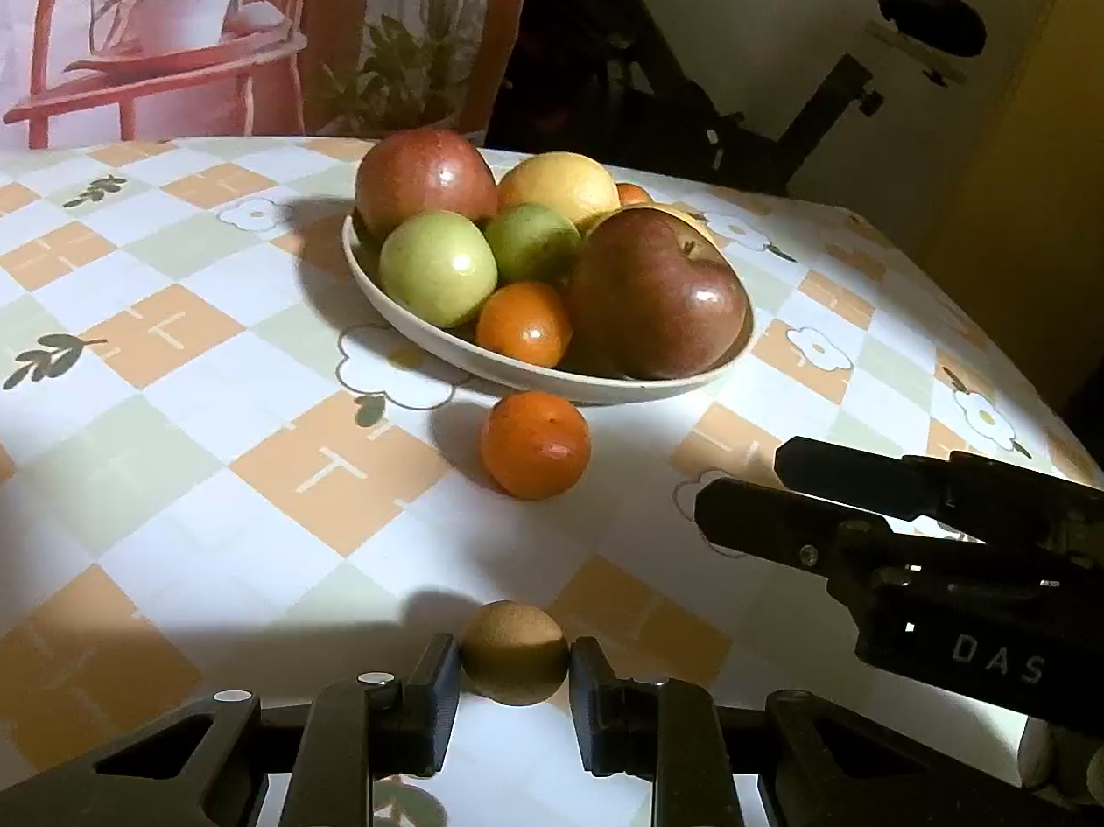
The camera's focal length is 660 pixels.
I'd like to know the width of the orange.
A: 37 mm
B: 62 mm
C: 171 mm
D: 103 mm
A
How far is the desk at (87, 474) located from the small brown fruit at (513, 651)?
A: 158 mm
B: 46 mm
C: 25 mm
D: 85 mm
A
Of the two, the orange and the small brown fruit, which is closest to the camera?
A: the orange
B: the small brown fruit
B
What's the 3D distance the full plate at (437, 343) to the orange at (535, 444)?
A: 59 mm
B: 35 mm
A
